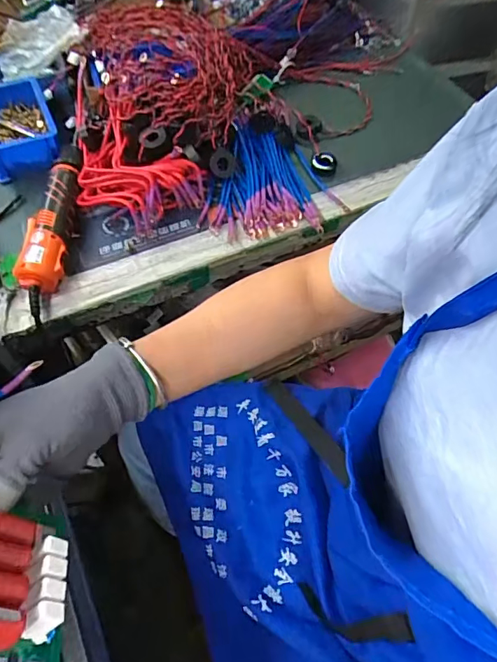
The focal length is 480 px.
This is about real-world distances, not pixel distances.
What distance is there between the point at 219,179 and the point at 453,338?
463mm

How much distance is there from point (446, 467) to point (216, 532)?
375 mm

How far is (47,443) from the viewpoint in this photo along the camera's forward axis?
0.301 m

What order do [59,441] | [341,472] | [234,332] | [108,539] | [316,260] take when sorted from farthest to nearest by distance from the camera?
[108,539]
[341,472]
[316,260]
[234,332]
[59,441]

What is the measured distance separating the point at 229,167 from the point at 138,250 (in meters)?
0.168

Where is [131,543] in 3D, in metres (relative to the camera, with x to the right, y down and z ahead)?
(-0.240, 0.437, 0.995)

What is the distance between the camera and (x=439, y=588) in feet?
0.801

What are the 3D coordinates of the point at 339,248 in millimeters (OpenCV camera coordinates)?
(71, -64, 376)

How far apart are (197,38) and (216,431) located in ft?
1.847

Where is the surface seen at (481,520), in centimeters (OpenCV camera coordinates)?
(11.0, 9.0, 22.9)

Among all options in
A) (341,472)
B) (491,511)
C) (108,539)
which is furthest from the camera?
(108,539)

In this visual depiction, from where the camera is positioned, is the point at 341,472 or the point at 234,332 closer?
the point at 234,332

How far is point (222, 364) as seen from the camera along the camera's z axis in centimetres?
38.9

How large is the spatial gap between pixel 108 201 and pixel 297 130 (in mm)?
307

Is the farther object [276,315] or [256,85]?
[256,85]

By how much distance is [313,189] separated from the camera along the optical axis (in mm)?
657

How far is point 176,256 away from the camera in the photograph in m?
0.589

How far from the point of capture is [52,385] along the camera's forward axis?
331mm

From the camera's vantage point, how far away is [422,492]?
0.915 ft

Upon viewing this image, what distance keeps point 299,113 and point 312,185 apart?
117 millimetres

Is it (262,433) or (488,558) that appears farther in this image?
(262,433)

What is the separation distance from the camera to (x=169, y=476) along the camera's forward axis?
65.3 cm

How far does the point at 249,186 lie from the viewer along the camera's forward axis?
64.3 cm
